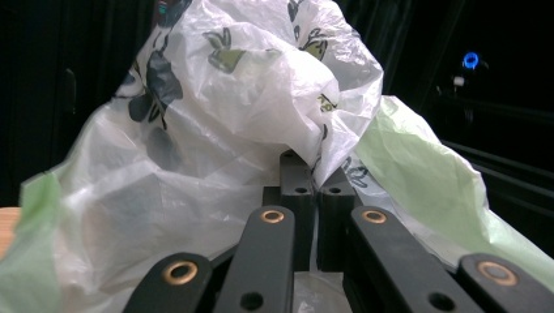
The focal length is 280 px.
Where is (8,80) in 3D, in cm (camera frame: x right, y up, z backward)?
(-97.9, 28.1, -102.7)

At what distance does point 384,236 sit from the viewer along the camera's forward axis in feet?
0.215

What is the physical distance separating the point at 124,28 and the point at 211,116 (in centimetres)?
143.2

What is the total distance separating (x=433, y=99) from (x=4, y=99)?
1841 millimetres

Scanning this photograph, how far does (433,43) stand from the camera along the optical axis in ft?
4.698

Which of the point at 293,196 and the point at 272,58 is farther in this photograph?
the point at 272,58

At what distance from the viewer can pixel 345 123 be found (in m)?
0.103

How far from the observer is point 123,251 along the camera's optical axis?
4.25 inches

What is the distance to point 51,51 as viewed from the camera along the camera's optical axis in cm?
110.1

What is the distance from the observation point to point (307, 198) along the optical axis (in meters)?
0.082

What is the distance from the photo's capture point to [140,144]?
0.428ft

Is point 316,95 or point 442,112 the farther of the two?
point 442,112

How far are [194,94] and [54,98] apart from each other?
1398mm

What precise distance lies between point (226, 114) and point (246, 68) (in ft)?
0.064

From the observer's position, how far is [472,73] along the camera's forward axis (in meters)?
1.318

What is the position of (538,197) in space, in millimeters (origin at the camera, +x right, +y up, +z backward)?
(893, -138, -962)

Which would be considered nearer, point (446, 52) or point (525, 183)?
point (525, 183)
